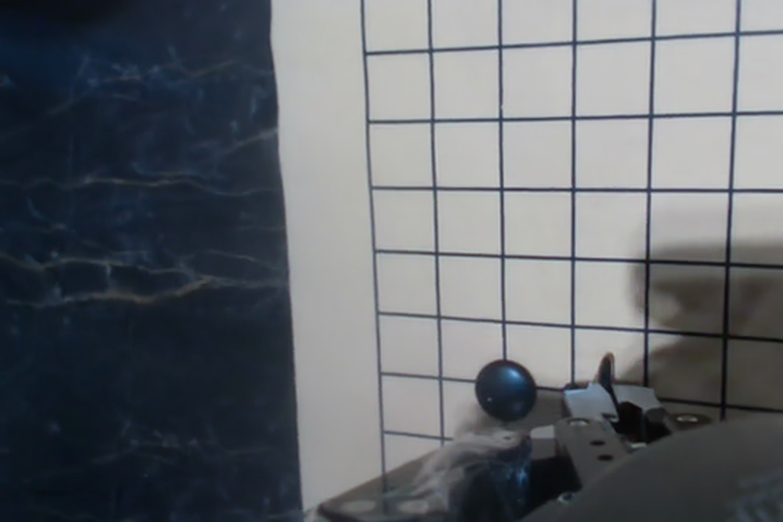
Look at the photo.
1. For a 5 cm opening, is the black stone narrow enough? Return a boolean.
True
